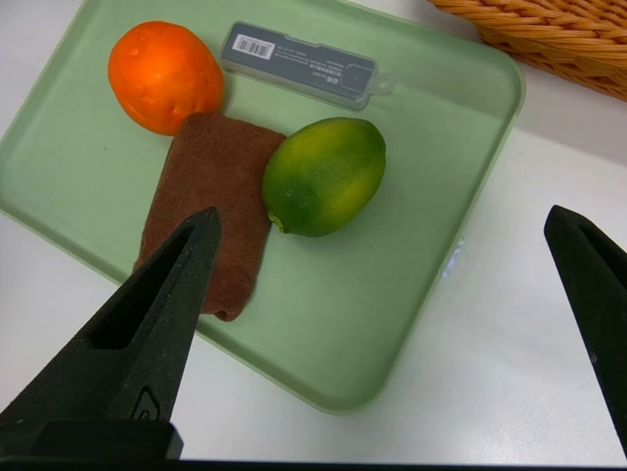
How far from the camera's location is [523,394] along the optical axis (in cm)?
24.8

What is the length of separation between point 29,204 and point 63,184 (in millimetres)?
35

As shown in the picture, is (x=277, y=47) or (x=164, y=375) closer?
(x=164, y=375)

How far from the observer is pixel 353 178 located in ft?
0.821

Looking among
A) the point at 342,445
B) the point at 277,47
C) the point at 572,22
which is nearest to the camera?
the point at 572,22

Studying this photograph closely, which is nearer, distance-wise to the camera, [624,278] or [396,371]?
[624,278]

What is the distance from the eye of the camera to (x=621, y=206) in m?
0.255

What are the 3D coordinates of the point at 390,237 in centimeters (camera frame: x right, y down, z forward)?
(5.4, 0.1, 28.9)

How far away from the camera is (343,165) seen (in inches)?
9.78

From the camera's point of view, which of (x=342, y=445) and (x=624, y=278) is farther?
(x=342, y=445)

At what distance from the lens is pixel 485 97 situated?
292mm

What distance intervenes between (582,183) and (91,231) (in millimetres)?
368

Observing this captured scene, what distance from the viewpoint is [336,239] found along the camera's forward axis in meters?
0.299

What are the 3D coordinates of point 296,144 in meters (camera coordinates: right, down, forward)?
(-0.010, -0.055, 0.257)

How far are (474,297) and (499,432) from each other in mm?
82

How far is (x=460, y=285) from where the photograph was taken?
10.69 inches

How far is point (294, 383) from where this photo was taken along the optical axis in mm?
286

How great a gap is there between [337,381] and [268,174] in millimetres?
141

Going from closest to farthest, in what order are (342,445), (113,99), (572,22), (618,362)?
(618,362), (572,22), (342,445), (113,99)

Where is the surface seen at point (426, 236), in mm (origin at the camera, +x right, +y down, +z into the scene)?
(77, 1, 283)

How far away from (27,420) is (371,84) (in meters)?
0.290

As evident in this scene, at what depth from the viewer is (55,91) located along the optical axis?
396 mm

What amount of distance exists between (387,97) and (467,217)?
0.108 m
